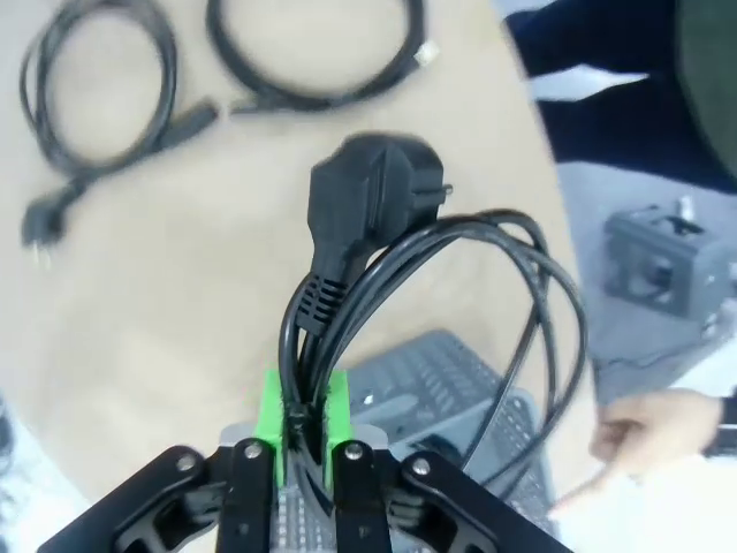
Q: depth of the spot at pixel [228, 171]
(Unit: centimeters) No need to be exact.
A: 30 centimeters.
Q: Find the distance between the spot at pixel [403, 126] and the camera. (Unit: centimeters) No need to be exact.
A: 31 centimeters.
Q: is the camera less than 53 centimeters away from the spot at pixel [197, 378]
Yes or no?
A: Yes.
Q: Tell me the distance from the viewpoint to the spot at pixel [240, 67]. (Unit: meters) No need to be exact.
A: 0.26 meters.
